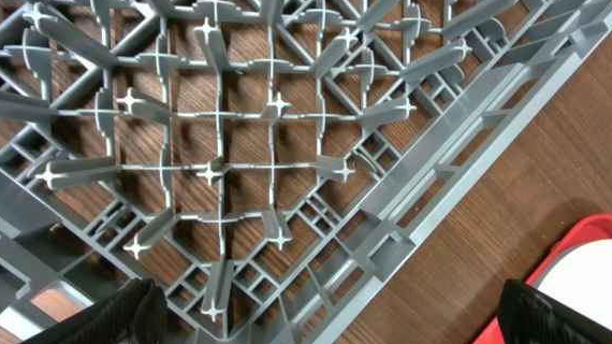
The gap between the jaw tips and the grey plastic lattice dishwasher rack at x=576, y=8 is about 316 mm.
